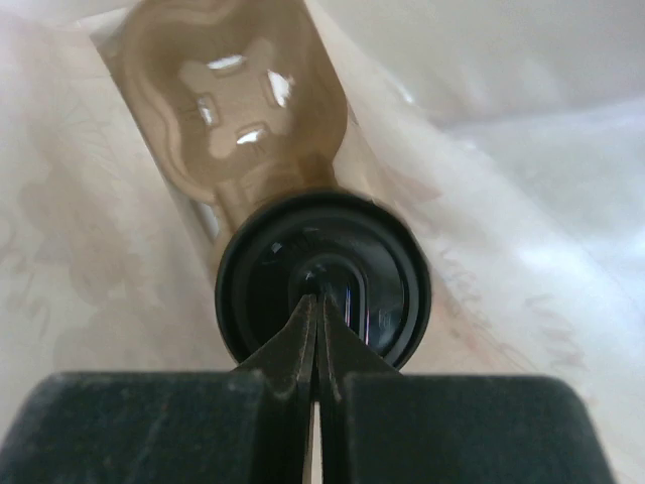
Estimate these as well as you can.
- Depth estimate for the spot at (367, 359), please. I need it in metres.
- 0.084 metres.
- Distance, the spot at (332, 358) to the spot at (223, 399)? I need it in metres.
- 0.052 metres.
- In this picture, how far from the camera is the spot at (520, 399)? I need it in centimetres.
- 3.3 centimetres.
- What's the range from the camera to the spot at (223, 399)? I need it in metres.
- 0.033 metres.
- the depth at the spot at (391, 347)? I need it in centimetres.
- 17.3 centimetres.
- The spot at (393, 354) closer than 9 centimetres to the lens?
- No.
